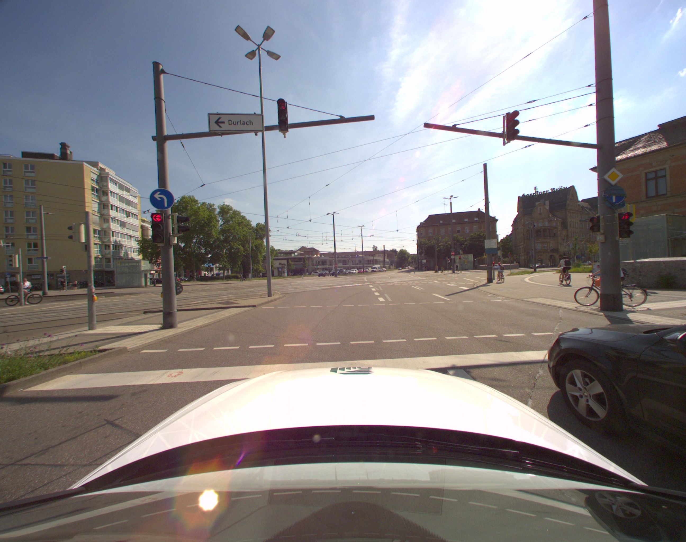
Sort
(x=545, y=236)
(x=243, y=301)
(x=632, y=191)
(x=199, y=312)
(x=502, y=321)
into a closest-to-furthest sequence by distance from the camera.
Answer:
1. (x=502, y=321)
2. (x=199, y=312)
3. (x=243, y=301)
4. (x=632, y=191)
5. (x=545, y=236)

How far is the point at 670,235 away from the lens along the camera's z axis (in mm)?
17298

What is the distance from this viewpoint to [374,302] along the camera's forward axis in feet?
40.8

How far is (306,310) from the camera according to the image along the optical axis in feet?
32.6

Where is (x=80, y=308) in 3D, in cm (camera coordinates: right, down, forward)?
(-1461, 208, 1400)

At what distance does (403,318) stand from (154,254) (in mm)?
62852

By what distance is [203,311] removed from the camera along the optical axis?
10.4 metres

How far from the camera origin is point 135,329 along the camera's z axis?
7367mm

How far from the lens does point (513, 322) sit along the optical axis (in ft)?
23.2

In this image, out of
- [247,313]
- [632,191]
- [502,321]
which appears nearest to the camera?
[502,321]

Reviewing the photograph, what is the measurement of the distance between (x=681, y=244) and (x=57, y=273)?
3161 inches

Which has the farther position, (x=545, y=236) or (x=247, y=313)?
(x=545, y=236)

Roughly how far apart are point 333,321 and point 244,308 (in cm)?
488

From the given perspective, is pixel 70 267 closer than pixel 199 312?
No

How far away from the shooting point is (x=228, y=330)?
22.4ft

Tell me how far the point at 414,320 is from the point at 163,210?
7735 millimetres

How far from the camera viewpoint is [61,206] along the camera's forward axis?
151 feet

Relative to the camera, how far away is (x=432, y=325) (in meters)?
6.95

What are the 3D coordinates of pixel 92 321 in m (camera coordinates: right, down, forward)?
(-9.22, 1.87, 9.28)

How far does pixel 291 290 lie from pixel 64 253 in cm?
5337

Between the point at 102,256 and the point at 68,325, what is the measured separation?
58228mm

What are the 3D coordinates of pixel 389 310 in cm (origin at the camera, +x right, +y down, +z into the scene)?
(159, 152, 963)

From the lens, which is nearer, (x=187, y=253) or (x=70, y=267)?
(x=70, y=267)
